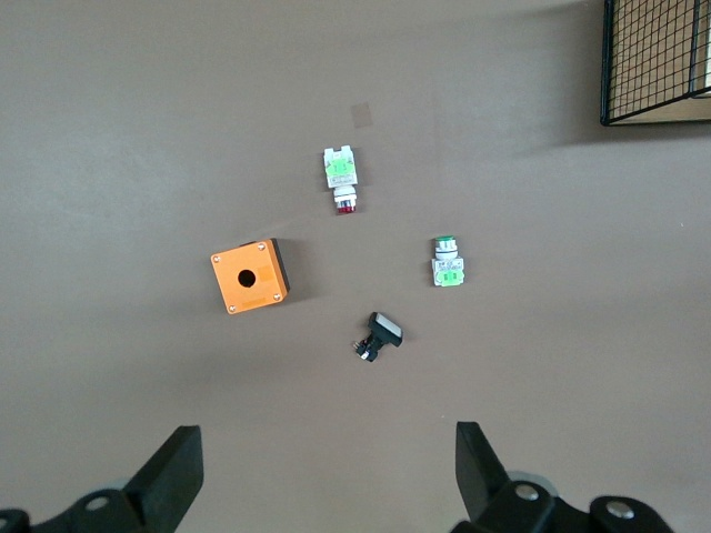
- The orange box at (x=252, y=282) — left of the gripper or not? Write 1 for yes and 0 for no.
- 1
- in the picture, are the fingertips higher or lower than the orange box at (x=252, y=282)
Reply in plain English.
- The fingertips are lower in the picture.
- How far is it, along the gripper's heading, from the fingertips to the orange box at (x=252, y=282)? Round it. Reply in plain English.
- Measured along the approach axis, the fingertips are short of the orange box at (x=252, y=282) by 37cm.
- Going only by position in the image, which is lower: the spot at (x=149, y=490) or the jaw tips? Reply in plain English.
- The spot at (x=149, y=490) is lower in the image.
